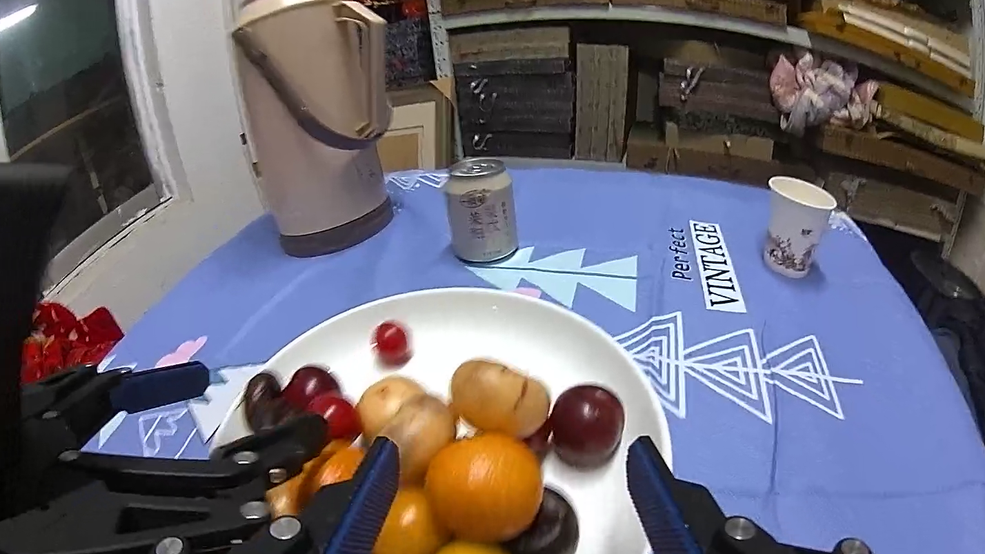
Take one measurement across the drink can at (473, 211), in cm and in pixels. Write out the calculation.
Real span ~ 6.3 cm
Endpoints: (447, 215), (514, 206)
Span in pixels = sqrt((514 - 447)**2 + (215 - 206)**2) = 68 px
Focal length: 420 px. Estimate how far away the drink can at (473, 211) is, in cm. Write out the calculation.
Distance from the camera = focal length * real span / span in pixels = 420 * 6.3 / 68 = 38.9 cm
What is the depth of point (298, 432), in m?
0.136
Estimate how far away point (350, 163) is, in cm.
42.8
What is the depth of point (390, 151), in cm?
132.1
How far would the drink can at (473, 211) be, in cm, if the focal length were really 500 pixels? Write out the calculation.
Distance from the camera = focal length * real span / span in pixels = 500 * 6.3 / 68 = 46.3 cm
